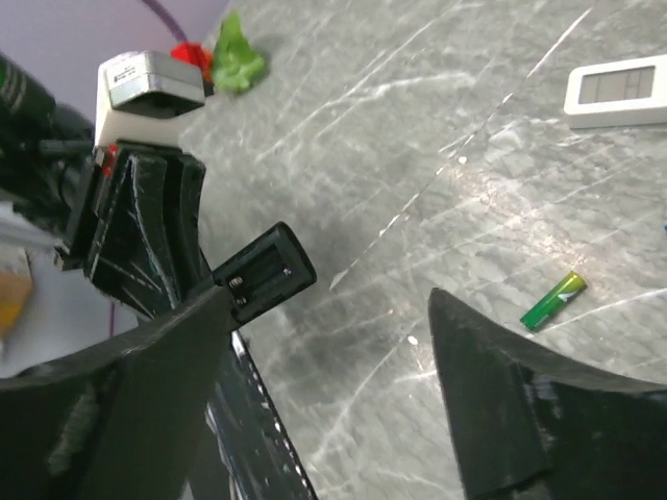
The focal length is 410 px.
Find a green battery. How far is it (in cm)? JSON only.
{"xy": [553, 300], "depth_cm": 24.3}
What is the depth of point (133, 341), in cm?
9.4
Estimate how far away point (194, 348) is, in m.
0.12
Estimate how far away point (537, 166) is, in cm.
28.1
